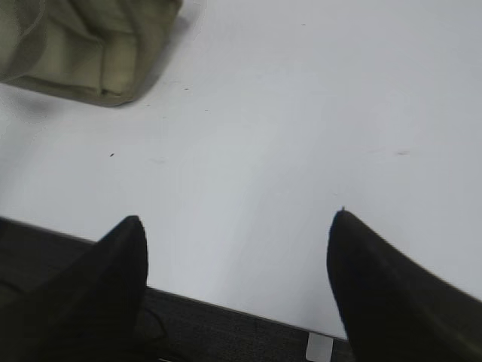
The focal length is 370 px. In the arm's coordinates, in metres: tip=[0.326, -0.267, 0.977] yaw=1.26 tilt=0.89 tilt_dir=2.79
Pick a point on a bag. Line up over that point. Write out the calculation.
Bag: pixel (82, 53)
Where the gripper would land: (221, 307)
Offset right in the image ≈ -0.139 m
Offset up in the image ≈ 0.233 m
Image right, in the arm's axes = (cos(yaw), sin(yaw)) = (cos(1.26), sin(1.26)) = (0.306, 0.952)
Image up, in the arm's axes = (-sin(yaw), cos(yaw)) = (-0.952, 0.306)
Move = offset right × image right + offset up × image up = -0.139 × (0.306, 0.952) + 0.233 × (-0.952, 0.306) = (-0.264, -0.061) m
Target = tip + move = (0.326, -0.267) + (-0.264, -0.061) = (0.062, -0.328) m
Distance to move = √((-0.264)² + (-0.061)²) = 0.271 m
Lined up to begin with (within 0.02 m)? 0.271 ≥ 0.02, so no
